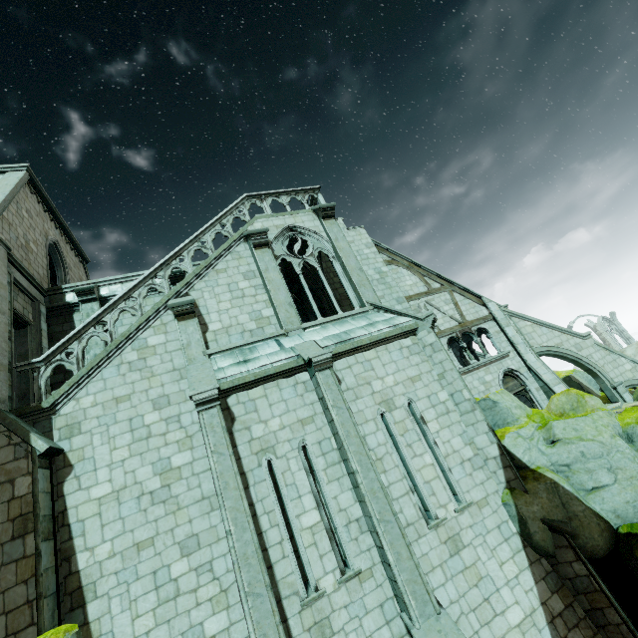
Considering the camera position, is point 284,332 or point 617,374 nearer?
point 284,332

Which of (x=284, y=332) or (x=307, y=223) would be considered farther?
(x=307, y=223)

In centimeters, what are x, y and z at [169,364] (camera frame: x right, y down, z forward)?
(-450, 137, 964)

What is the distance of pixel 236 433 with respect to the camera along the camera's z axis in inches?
321

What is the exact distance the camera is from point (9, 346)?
909cm

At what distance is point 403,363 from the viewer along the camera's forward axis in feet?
33.3

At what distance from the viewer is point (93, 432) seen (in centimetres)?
840

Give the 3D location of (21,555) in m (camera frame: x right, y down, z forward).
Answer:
(-6.08, 4.84, 6.52)

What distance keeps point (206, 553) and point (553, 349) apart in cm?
1850

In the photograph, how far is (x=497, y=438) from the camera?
9.53 metres

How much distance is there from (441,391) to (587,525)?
4716 mm

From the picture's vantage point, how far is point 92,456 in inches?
320

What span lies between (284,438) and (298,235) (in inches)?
321

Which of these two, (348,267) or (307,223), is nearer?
(348,267)

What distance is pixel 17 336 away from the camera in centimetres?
1059

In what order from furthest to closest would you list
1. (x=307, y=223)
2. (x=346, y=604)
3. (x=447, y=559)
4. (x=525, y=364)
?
1. (x=525, y=364)
2. (x=307, y=223)
3. (x=447, y=559)
4. (x=346, y=604)

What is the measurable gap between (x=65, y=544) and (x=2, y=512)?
1473 millimetres

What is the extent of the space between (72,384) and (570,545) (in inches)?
532

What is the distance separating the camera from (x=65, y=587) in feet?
22.7

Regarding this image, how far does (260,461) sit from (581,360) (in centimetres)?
1829

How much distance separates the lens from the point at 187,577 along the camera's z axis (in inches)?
292

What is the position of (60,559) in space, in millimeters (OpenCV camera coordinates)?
(-5772, 5371, 7117)

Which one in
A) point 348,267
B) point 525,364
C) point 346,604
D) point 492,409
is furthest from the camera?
point 525,364
